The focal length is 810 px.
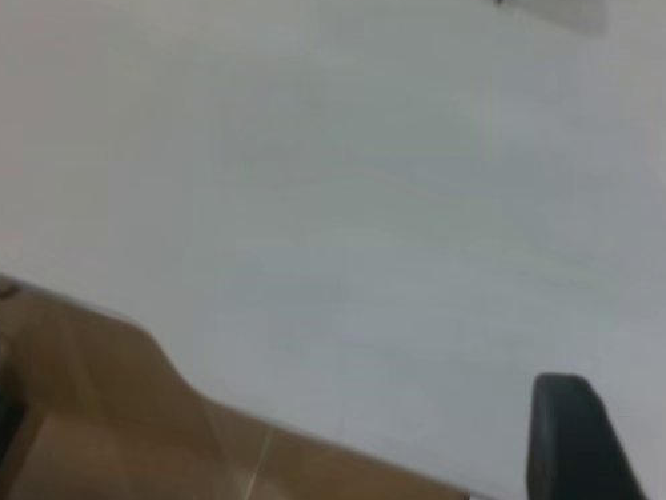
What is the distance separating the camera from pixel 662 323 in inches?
16.61

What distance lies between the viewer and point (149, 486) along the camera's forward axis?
1.174m

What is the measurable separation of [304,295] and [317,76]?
130 millimetres

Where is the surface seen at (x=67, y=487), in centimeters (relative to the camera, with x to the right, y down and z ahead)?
(-37.6, 33.6, 117.8)

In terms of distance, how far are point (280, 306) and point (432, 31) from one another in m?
0.188

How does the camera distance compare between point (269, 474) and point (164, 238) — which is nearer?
point (164, 238)

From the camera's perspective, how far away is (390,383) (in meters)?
0.413

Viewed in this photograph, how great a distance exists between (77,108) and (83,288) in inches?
4.15

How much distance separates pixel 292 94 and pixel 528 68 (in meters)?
0.138

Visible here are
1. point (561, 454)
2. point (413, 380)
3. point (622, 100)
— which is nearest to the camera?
point (561, 454)

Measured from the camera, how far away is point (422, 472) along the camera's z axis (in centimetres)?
40.0

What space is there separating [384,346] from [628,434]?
0.421 feet

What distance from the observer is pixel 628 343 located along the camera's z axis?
419 mm

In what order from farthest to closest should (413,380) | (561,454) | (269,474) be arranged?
(269,474)
(413,380)
(561,454)

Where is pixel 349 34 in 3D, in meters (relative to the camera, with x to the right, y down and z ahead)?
(0.010, -0.127, 0.475)

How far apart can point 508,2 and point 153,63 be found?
0.212m

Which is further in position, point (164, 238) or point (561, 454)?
point (164, 238)

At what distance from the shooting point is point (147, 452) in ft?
3.884

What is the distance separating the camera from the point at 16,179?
44.8cm

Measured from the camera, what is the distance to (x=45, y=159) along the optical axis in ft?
1.480

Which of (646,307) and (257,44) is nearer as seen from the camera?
(646,307)

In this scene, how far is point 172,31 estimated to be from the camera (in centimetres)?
47.6

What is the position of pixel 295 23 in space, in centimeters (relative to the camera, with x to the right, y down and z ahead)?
(-2.2, -13.4, 47.8)
